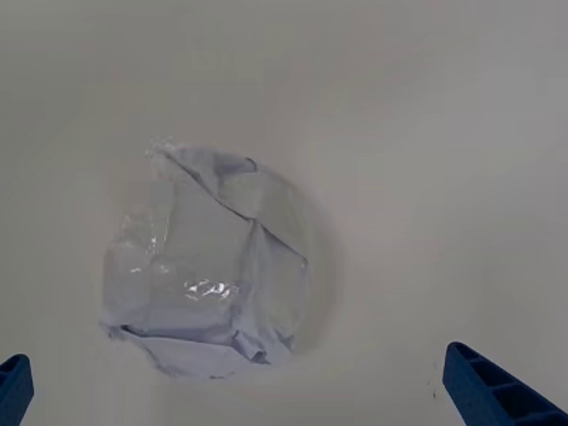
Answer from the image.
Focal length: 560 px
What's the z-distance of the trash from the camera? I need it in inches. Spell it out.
Six inches

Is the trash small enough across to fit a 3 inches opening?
Yes

